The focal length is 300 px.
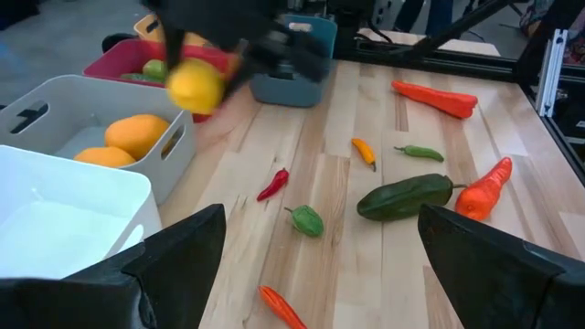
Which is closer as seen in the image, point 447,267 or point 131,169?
point 447,267

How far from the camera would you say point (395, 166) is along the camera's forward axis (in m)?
0.411

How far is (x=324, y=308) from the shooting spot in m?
0.277

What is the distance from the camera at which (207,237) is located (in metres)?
0.090

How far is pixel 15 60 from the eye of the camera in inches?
88.51

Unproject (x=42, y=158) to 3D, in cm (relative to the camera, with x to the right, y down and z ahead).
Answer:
(-24.8, -0.9, 28.7)

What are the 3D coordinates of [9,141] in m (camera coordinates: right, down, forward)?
(-0.331, -0.030, 0.340)

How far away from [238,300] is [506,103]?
0.564 meters

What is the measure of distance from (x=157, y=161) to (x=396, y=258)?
277 mm

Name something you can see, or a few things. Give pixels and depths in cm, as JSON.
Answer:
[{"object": "red basket", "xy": [127, 62], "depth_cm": 49.8}, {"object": "green chili", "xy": [420, 153], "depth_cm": 42.3}, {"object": "grey basket", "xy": [170, 170], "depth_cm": 35.3}, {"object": "small green pepper", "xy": [307, 220], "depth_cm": 32.1}, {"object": "orange chili", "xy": [365, 152], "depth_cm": 41.5}, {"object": "red chili", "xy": [273, 184], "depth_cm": 37.0}]

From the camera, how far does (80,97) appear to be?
15.88 inches

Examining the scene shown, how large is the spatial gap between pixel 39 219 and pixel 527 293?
0.425 metres

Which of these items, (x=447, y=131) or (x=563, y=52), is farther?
(x=563, y=52)

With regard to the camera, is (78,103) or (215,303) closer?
(215,303)

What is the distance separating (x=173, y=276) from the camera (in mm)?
71

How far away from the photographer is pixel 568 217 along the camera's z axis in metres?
0.361

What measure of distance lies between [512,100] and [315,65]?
49.9cm

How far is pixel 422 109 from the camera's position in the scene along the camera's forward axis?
50.9 cm
